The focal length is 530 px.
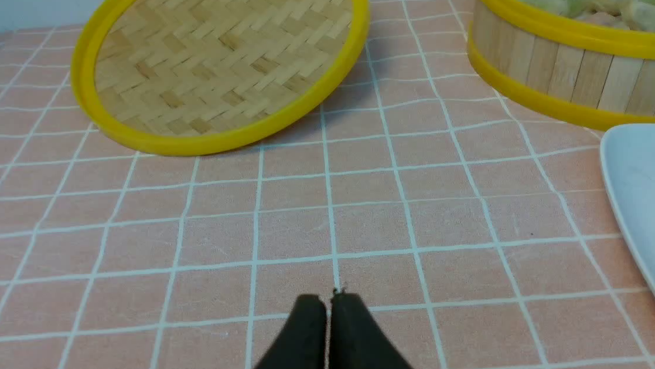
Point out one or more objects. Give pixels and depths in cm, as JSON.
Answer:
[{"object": "basket", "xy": [572, 71], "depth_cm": 37.6}, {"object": "plate", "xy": [647, 206], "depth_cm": 31.5}, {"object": "lid", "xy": [221, 65], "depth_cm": 45.2}]

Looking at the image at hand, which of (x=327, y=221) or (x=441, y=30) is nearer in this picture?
(x=327, y=221)

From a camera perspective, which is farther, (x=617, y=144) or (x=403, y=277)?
(x=617, y=144)

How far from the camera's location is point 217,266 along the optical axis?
30.9cm

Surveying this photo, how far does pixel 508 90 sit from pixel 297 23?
0.610 ft

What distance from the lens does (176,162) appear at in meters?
0.389

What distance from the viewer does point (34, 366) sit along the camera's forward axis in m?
0.264

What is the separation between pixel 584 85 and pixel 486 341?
211mm

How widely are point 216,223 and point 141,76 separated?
0.174 meters

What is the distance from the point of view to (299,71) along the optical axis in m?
0.424

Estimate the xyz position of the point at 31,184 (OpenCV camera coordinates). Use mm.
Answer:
(-213, 0, 378)

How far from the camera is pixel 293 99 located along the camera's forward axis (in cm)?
40.2

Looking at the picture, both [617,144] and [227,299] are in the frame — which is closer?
[227,299]

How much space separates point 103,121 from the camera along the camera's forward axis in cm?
40.2

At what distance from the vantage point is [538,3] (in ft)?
1.426

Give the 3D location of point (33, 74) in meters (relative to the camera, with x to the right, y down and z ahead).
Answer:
(-0.282, -0.105, 0.508)

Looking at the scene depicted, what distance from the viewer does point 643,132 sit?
344mm

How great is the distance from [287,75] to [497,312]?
248 millimetres
